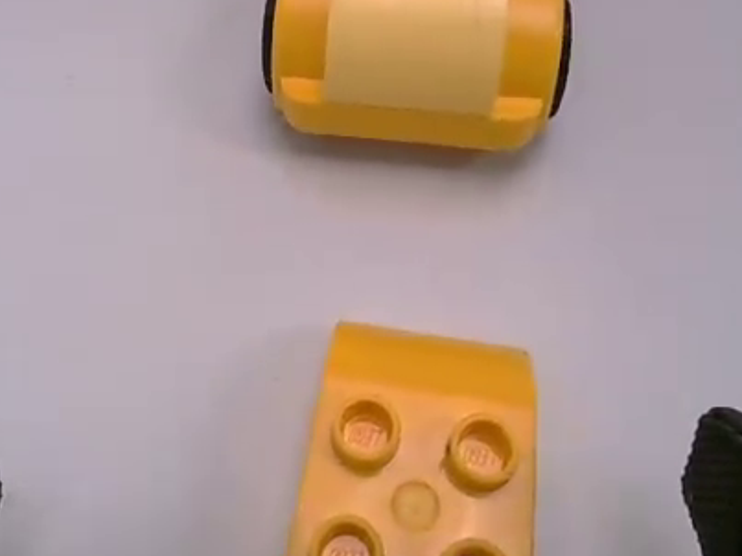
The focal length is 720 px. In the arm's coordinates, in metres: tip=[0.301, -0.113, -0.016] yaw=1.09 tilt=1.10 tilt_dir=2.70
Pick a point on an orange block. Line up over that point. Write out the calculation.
Orange block: pixel (417, 505)
Spot straight below the gripper: (345, 462)
Error right in the picture ≈ 0.009 m
Error up in the picture ≈ -0.005 m
Picture right, in the arm's axes = (cos(yaw), sin(yaw)) = (cos(1.09), sin(1.09)) = (0.462, 0.887)
Picture up, in the arm's axes = (-sin(yaw), cos(yaw)) = (-0.887, 0.462)
Move = error right × picture right + error up × picture up = 0.009 × (0.462, 0.887) + (-0.005) × (-0.887, 0.462) = (0.009, 0.006) m
Goal = tip + move = (0.301, -0.113) + (0.009, 0.006) = (0.310, -0.107) m
Length of the move = √(0.009² + 0.006²) = 0.011 m
Lined up to begin with (within 0.02 m)? 0.011 < 0.02, so yes
